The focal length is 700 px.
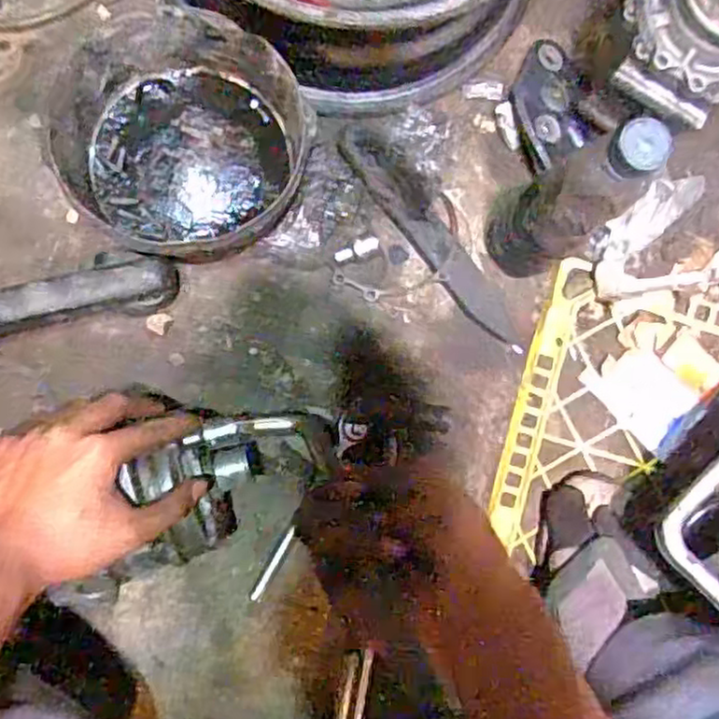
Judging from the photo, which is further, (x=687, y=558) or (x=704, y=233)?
(x=704, y=233)

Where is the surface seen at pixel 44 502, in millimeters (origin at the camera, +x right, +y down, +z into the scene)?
(-183, 83, 407)

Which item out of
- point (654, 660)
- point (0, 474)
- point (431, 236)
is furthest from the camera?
point (431, 236)

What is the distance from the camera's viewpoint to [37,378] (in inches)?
23.03

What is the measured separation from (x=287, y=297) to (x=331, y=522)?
0.646ft

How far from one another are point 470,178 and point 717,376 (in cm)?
28.4

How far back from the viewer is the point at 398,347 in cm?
60.5

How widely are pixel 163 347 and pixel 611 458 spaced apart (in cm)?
40.2

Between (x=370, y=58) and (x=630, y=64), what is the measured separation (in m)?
0.206

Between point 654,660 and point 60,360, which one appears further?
point 60,360

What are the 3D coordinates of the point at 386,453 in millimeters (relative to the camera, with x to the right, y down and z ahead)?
(23, 81, 604)

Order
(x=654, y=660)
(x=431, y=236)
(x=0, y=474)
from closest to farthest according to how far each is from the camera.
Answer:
(x=0, y=474) < (x=654, y=660) < (x=431, y=236)

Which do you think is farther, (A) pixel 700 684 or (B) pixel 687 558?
(B) pixel 687 558

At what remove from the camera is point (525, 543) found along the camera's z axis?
1.978ft

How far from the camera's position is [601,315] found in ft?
2.041

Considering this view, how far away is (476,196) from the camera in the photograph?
0.621m

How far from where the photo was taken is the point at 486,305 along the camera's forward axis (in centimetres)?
61.6

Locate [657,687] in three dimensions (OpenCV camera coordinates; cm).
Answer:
(19.7, 21.7, 46.3)

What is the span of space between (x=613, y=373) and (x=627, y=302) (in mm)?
65

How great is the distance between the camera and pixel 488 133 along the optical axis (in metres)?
0.631

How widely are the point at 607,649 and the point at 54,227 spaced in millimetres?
553

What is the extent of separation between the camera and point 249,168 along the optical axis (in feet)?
1.977

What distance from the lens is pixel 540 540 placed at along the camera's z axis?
1.970ft
